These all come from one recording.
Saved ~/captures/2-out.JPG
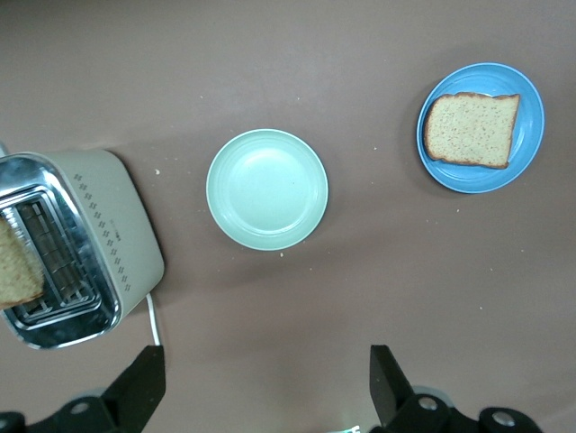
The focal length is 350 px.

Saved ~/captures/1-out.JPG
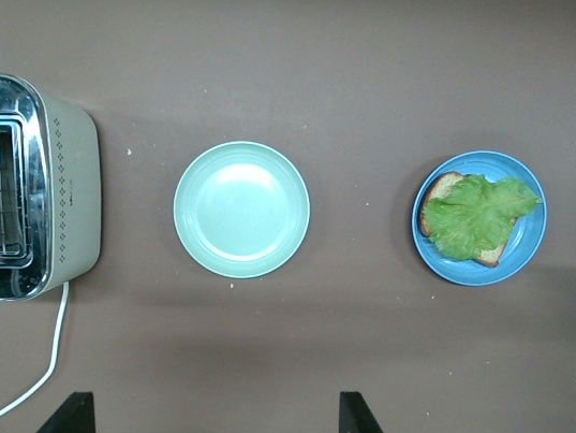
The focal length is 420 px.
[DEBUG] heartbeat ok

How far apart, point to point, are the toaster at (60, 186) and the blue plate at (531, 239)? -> Roughly 25.7 in.
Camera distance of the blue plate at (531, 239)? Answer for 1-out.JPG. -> Roughly 23.9 in.
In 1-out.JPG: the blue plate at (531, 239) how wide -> Roughly 7.8 in.
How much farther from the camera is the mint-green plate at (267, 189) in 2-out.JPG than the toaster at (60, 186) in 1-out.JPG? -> 4.2 in.
